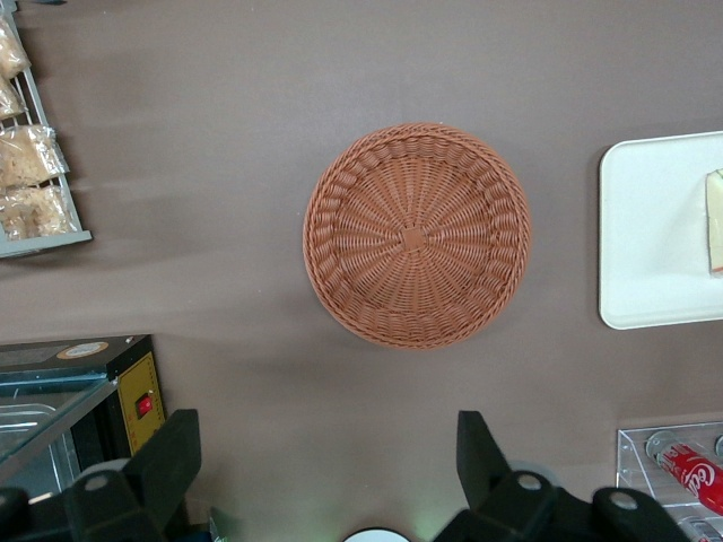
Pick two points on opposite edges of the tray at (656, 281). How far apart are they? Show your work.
Actual span ≈ 26.4 cm
Edges: (660, 138), (660, 324)
Span in the image = 324 − 138 = 186 px
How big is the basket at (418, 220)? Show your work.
Actual span ≈ 28.9 cm
Edges: (416, 123), (416, 348)
Span in the image = 348 − 123 = 225 px
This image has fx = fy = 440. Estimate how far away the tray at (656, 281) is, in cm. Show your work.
Depth = focal length × actual span / span in the image = 440 × 26.4 / 186 = 62.5 cm
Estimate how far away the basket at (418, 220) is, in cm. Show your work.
Depth = focal length × actual span / span in the image = 440 × 28.9 / 225 = 56.5 cm
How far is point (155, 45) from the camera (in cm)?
56.6
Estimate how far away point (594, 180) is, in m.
0.599
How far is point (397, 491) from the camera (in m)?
0.697
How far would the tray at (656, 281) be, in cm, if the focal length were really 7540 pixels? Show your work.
Depth = focal length × actual span / span in the image = 7540 × 26.4 / 186 = 1070.2 cm
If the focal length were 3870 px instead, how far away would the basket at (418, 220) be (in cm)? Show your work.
Depth = focal length × actual span / span in the image = 3870 × 28.9 / 225 = 497.1 cm
